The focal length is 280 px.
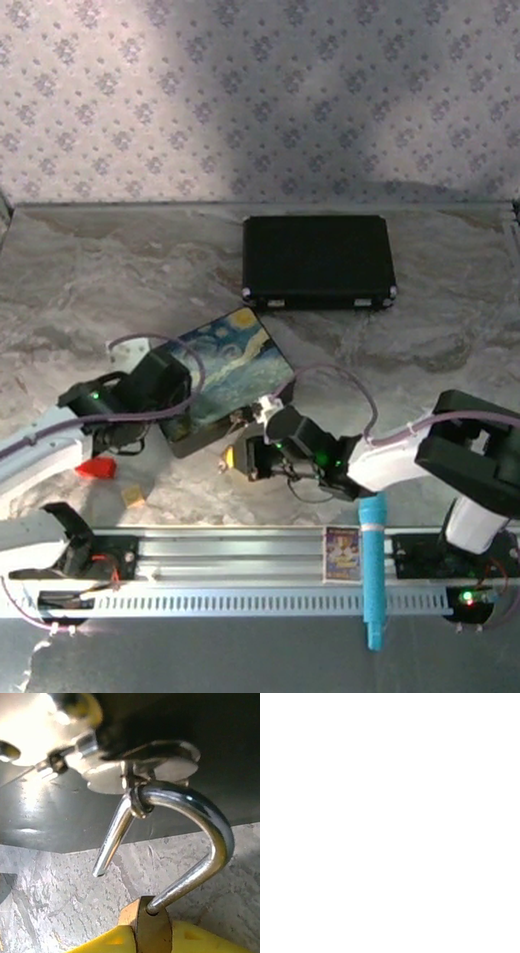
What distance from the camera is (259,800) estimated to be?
0.243 feet

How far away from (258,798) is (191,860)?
0.04 meters

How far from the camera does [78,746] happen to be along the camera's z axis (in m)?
0.05

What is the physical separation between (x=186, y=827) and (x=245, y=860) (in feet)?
0.08

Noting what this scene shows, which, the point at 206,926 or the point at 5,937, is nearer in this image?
the point at 206,926

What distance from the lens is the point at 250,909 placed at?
0.09m

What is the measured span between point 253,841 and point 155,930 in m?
0.04

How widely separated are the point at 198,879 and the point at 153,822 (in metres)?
0.04

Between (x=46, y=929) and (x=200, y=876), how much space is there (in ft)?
0.41

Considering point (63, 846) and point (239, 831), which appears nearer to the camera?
point (239, 831)

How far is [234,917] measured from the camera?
8.8 centimetres

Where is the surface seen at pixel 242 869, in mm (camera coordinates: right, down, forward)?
(38, 16, 90)

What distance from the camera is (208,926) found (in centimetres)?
9.4

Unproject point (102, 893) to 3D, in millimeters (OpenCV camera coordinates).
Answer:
(-13, 35, 135)

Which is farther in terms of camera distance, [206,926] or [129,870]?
[129,870]

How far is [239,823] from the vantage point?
92 mm

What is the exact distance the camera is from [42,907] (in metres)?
0.17

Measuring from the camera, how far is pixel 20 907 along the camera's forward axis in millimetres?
189

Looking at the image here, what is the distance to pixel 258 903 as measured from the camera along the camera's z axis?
0.277 ft

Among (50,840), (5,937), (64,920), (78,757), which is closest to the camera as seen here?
(78,757)

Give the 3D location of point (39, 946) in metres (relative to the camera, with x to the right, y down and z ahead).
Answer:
(-0.053, 0.073, 0.163)

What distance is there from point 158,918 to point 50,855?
106 millimetres

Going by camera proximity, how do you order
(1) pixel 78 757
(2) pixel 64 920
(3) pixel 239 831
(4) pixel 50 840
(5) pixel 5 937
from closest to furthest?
1. (1) pixel 78 757
2. (3) pixel 239 831
3. (4) pixel 50 840
4. (2) pixel 64 920
5. (5) pixel 5 937
